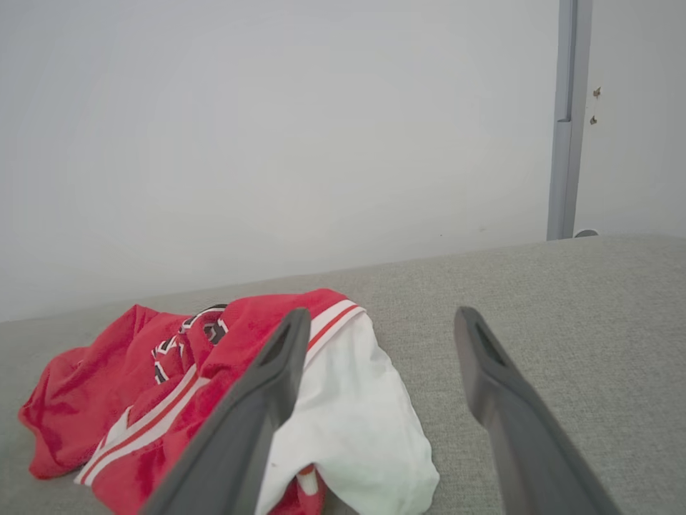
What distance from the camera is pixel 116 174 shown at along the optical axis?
1.860 ft

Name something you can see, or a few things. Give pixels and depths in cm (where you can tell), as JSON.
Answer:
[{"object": "plain pale wall", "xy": [239, 142], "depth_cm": 52.5}, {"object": "grey vertical strip", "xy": [565, 121]}]

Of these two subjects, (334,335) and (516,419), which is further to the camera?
(334,335)

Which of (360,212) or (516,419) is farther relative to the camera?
(360,212)

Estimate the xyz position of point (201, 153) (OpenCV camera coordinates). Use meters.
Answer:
(-0.208, -0.153, 0.537)

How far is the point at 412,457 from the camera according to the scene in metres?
0.18

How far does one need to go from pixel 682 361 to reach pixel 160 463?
0.32m

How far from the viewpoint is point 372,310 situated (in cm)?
32.6

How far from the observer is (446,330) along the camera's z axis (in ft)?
0.92

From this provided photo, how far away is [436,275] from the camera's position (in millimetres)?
359

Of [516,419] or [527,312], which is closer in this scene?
[516,419]

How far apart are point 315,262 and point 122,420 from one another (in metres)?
0.41

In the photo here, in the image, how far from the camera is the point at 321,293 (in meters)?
0.26

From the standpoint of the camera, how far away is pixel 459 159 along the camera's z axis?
506 mm

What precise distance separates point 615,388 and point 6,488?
41.3 centimetres

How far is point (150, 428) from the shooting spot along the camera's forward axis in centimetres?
20.5

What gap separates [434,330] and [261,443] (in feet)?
0.74

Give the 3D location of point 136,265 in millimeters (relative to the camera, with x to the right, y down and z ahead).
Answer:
(-362, 13, 651)
